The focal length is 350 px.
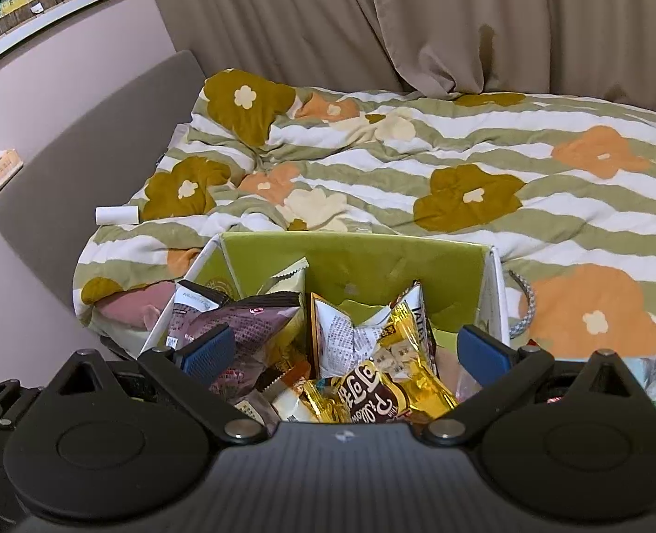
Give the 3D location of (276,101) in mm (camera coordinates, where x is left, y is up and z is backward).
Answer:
(168, 523, -1006)

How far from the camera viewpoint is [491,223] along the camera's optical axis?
0.621 metres

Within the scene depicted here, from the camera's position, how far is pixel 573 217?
0.564m

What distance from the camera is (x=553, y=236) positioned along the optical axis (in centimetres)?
55.6

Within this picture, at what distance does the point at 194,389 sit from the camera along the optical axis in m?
0.074

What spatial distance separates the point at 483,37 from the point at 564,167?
54.9cm

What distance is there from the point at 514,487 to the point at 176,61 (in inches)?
63.83

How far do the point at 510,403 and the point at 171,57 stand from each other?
1.602 meters

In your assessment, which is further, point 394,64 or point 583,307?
point 394,64

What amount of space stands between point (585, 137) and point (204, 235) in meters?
1.020

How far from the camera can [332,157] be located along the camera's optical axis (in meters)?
0.951

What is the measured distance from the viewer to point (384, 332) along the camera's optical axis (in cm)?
20.5

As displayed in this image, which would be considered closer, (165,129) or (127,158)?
(127,158)

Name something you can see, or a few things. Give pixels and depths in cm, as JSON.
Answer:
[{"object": "green box", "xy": [362, 257], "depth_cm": 29.0}]

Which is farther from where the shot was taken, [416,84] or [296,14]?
[296,14]

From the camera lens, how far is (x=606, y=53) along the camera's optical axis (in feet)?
2.403

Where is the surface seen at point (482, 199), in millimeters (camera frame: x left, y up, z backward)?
(-331, 141, -684)

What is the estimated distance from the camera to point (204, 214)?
889 mm
